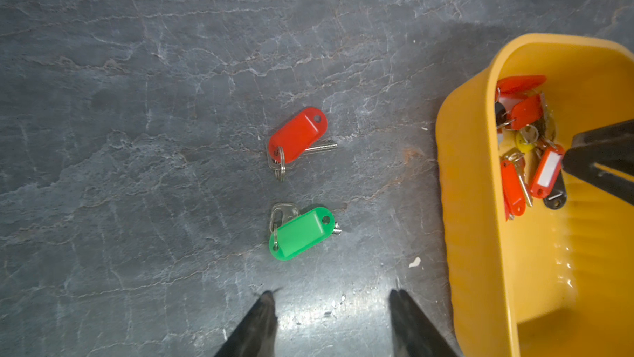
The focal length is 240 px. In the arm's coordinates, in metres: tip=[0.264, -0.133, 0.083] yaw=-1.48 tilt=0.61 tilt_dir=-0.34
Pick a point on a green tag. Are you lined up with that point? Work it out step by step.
Green tag: pixel (310, 228)
Spot straight below the gripper: (304, 252)
Offset right in the image ≈ 0.004 m
Offset up in the image ≈ 0.015 m
Image right, in the arm's axes = (cos(yaw), sin(yaw)) = (cos(-1.48), sin(-1.48)) = (0.091, -0.996)
Image up, in the arm's axes = (-sin(yaw), cos(yaw)) = (0.996, 0.091)
Move = offset right * image right + offset up * image up = 0.004 * (0.091, -0.996) + 0.015 * (0.996, 0.091) = (0.015, -0.003) m
Goal = tip + move = (0.264, -0.133) + (0.015, -0.003) = (0.279, -0.136) m
Distance to move = sqrt(0.015^2 + (-0.003)^2) = 0.015 m
Lined up (within 0.02 m)? 0.015 < 0.02, so yes
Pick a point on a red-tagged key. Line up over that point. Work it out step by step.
Red-tagged key: pixel (303, 130)
Spot straight below the gripper: (304, 252)
Offset right in the image ≈ -0.001 m
Offset up in the image ≈ 0.081 m
Image right, in the arm's axes = (cos(yaw), sin(yaw)) = (cos(-1.48), sin(-1.48)) = (0.091, -0.996)
Image up, in the arm's axes = (-sin(yaw), cos(yaw)) = (0.996, 0.091)
Move = offset right * image right + offset up * image up = -0.001 * (0.091, -0.996) + 0.081 * (0.996, 0.091) = (0.081, 0.008) m
Goal = tip + move = (0.264, -0.133) + (0.081, 0.008) = (0.345, -0.125) m
Distance to move = sqrt(0.081^2 + 0.008^2) = 0.081 m
Lined up already (within 0.02 m)? 0.081 >= 0.02, so no
